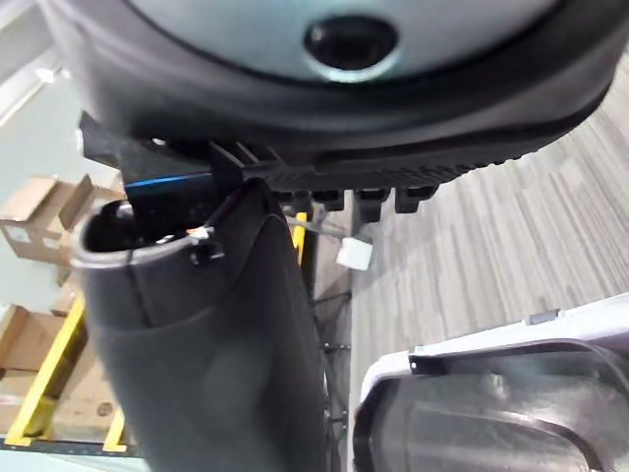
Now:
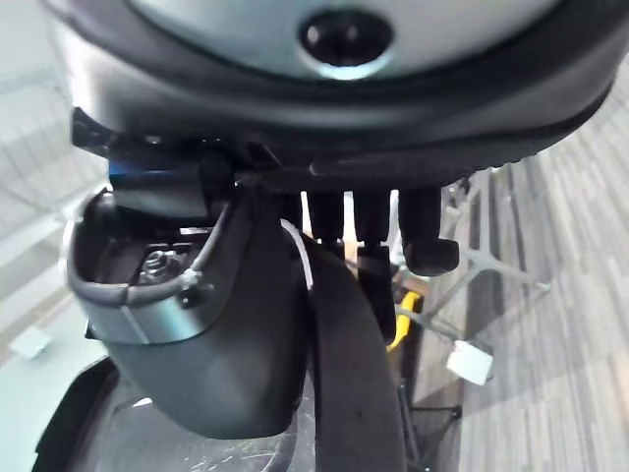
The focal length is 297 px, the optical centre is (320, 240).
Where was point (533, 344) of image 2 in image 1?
[399, 228]
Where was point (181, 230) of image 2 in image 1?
moved
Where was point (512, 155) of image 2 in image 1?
on the gripper
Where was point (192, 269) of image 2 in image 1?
moved
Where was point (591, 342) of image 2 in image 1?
[438, 216]
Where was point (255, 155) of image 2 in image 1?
on the gripper
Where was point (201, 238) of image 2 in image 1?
moved
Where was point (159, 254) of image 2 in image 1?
moved
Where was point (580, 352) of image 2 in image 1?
[431, 226]
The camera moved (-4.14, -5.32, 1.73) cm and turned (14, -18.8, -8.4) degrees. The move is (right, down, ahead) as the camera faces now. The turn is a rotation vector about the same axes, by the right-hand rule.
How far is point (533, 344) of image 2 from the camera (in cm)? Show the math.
In image 1: (399, 228)
Lens distortion: small
Without the rotation = (399, 228) rotated by (-14, 18.8, 8.4) degrees = (518, 328)
Disparity in y = 328 − 344 = -16 px
Pixels from centre = 328 − 240 = 88 px
Depth = (focal length × move down − pixels from centre × move ahead) / disparity = (297 × (-5.32) − 88 × 1.73) / (-16) = (-1580.04 − 152.24) / (-16) = -1732.28 / (-16) = 108.3 cm
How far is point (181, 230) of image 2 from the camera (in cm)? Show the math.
In image 1: it moved, so can't triangulate
Estimated depth ≈ 5.8 cm
